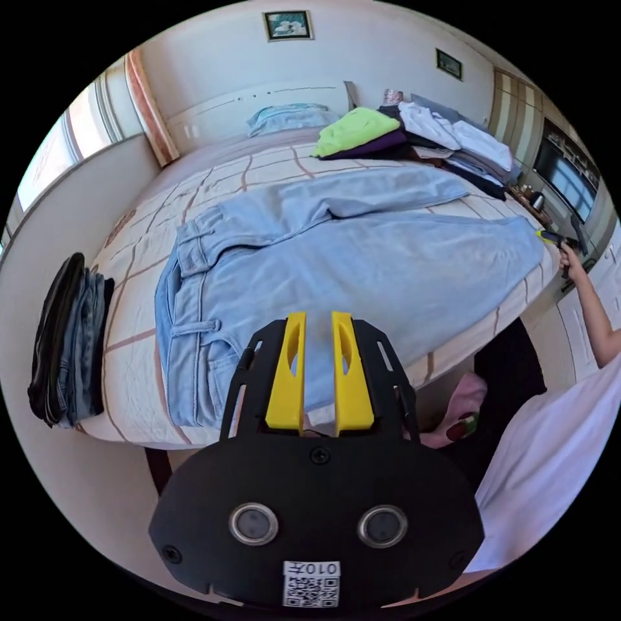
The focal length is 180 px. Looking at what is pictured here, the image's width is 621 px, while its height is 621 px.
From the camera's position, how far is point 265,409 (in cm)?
6.6

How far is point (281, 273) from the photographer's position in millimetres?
256

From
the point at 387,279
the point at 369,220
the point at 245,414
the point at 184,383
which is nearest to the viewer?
the point at 245,414

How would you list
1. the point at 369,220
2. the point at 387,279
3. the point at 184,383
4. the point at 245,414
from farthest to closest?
the point at 369,220
the point at 387,279
the point at 184,383
the point at 245,414

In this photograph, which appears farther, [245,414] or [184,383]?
[184,383]

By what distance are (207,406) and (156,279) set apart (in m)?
0.325

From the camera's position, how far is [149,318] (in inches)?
10.33

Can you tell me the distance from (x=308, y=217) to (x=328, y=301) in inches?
6.39

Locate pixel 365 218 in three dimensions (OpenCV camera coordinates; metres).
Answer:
(0.105, -0.190, 0.312)

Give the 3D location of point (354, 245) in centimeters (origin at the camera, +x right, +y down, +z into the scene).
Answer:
(7.1, -12.0, 28.6)

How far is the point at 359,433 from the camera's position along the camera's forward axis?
6.0 cm

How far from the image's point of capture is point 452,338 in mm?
237

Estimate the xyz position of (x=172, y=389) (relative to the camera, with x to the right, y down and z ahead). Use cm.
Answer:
(-18.8, 9.8, 18.9)

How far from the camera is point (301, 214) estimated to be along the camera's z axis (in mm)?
301

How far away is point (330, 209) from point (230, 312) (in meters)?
0.245

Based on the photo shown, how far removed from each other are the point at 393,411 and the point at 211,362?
8.94 inches

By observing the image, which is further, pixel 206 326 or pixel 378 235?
pixel 378 235

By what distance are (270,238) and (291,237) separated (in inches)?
1.43

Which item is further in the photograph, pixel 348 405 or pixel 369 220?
pixel 369 220

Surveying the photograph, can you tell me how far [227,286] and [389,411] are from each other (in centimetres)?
25.3

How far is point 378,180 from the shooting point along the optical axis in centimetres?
35.4

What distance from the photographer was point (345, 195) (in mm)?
344

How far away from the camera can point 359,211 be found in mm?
307
